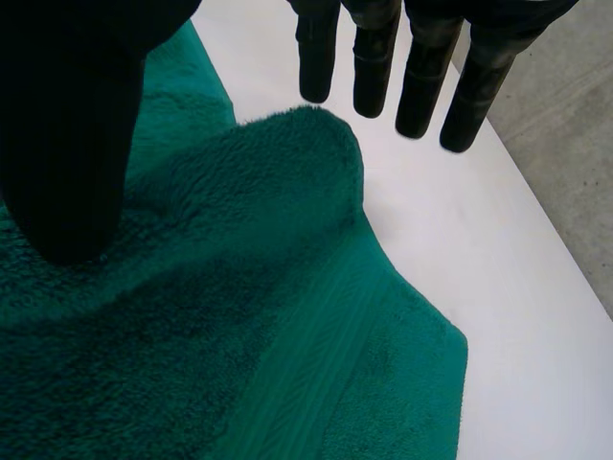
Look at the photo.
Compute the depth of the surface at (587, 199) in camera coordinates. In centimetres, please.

Roughly 48 centimetres from the viewpoint.

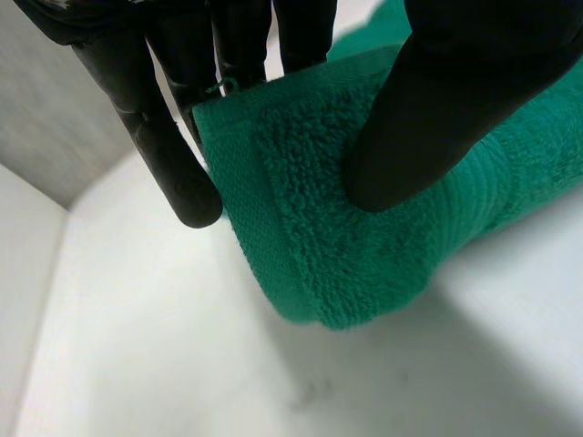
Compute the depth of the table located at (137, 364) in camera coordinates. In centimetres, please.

Roughly 28 centimetres from the viewpoint.

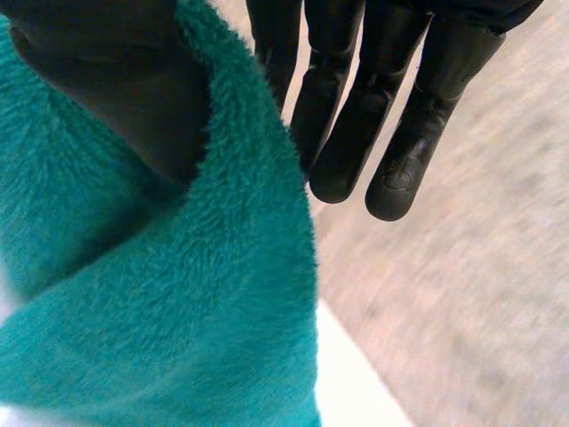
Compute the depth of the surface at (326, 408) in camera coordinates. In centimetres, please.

Roughly 51 centimetres from the viewpoint.

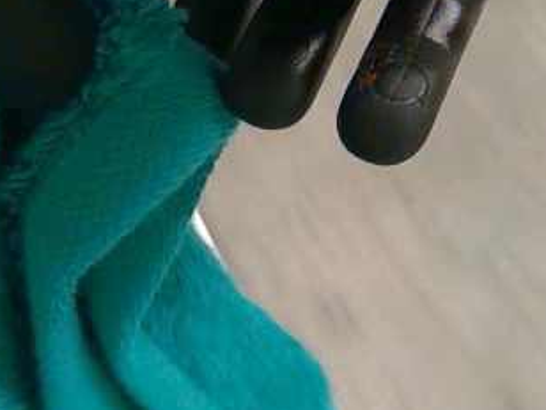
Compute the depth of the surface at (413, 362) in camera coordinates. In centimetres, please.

Roughly 58 centimetres from the viewpoint.

